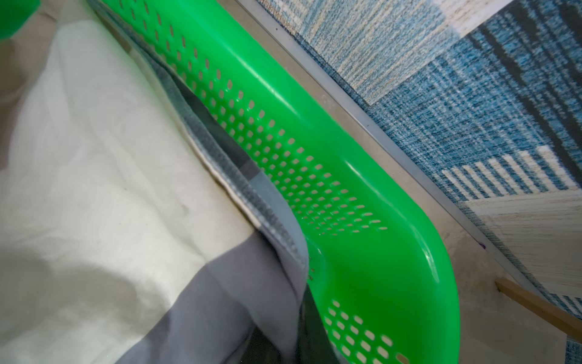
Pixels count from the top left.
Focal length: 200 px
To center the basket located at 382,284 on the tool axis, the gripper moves 0.068 meters right and 0.041 meters down.
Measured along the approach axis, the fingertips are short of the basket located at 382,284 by 0.039 meters.
